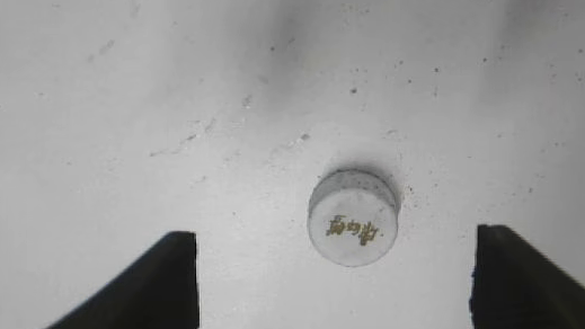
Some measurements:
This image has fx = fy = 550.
finger-to-white cap gap:
4.4cm
